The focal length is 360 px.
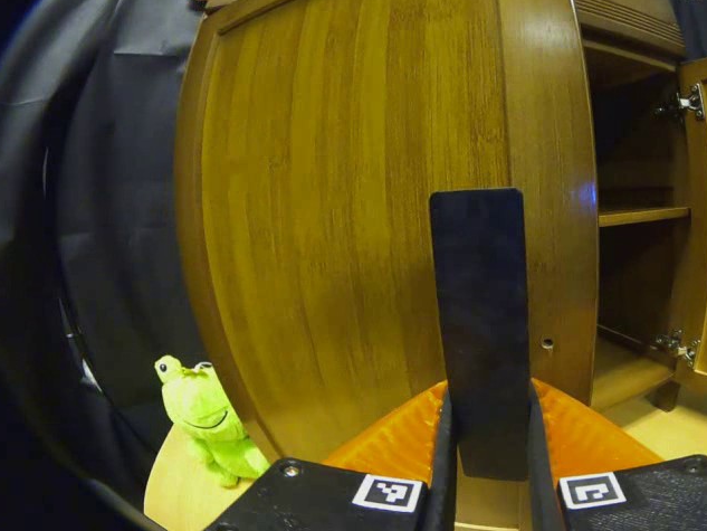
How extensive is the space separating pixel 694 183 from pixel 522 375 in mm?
382

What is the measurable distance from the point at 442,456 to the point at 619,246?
0.517 metres

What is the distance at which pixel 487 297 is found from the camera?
0.103 m

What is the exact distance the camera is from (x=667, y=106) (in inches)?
10.34

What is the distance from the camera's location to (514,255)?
0.097 m

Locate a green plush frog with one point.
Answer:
(204, 420)

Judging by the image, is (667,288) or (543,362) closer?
(543,362)

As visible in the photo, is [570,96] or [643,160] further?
[643,160]

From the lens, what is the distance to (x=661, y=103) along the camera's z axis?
271 mm

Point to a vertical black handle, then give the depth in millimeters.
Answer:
(480, 329), 106 millimeters

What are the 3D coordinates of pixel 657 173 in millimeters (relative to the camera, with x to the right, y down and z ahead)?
(374, -128, 313)

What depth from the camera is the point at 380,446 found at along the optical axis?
9.8 centimetres

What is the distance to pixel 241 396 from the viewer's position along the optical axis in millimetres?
270

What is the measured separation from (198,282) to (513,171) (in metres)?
0.233

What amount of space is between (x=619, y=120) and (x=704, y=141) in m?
0.161

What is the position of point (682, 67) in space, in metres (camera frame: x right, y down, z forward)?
(0.358, -0.263, 0.215)

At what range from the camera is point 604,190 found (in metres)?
0.427

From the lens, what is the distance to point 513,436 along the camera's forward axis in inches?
4.30
